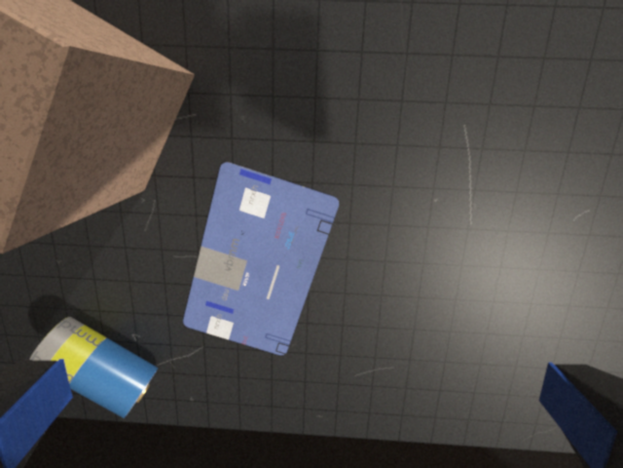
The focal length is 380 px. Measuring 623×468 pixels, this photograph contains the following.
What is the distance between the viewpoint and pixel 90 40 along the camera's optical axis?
98mm

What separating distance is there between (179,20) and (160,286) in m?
0.117

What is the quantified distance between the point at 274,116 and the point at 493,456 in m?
0.656

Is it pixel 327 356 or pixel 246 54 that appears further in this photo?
pixel 327 356

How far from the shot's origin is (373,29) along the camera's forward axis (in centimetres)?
14.7

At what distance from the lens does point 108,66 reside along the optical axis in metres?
0.097

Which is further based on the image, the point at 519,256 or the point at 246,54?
the point at 519,256

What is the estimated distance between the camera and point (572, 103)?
15.1 cm

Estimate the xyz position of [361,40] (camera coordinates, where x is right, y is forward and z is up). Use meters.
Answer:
(0.019, 0.148, 0.075)

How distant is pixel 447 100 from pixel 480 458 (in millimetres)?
624

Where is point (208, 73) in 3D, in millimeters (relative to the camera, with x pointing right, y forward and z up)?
(-41, 155, 65)

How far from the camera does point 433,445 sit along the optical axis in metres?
0.609

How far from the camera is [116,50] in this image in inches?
4.19

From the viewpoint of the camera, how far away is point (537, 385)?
0.193 metres

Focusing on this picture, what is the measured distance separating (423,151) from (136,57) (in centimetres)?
11.1

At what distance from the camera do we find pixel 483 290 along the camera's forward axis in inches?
7.02
